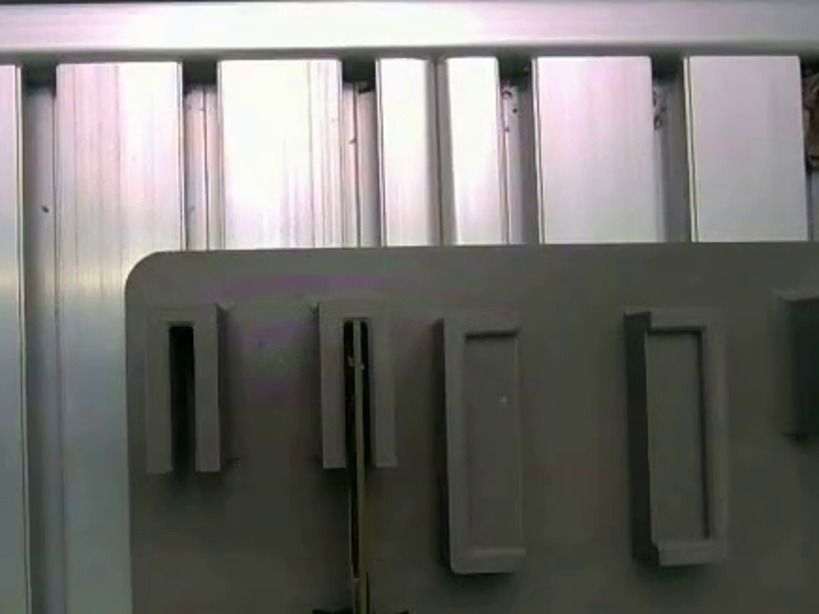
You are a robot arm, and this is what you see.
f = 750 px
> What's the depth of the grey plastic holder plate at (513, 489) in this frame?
16.9 centimetres
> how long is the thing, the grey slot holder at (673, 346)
5.7 centimetres
